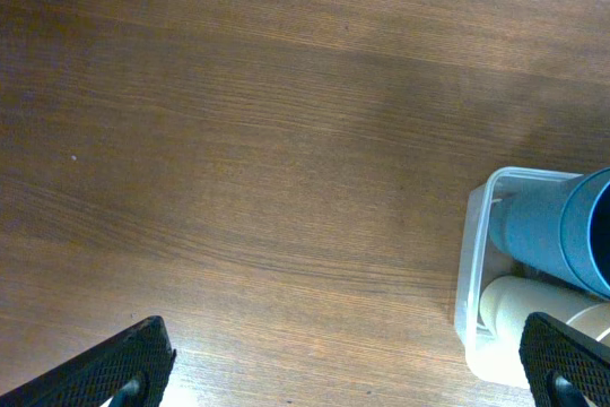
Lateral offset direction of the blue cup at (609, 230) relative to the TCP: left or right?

Right.

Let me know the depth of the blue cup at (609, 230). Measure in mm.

About 298 millimetres.

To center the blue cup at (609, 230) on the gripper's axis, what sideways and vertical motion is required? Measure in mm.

Right: 213 millimetres, down: 78 millimetres.

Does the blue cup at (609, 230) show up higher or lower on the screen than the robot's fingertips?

Higher.

